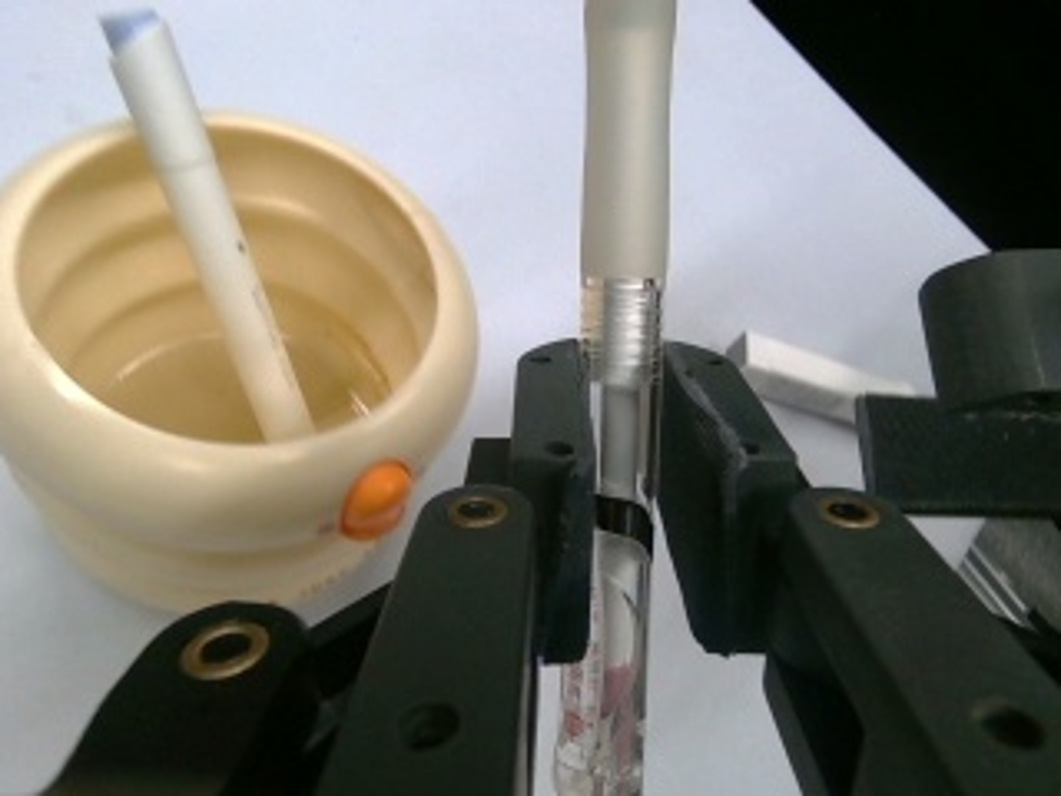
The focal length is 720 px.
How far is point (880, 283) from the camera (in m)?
0.409
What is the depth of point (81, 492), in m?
0.128
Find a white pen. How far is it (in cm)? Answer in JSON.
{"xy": [147, 71], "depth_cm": 13.7}
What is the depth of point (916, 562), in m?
0.068
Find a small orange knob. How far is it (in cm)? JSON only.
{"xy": [376, 495], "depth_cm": 14.2}
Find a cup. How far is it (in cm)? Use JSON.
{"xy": [207, 515], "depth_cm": 13.1}
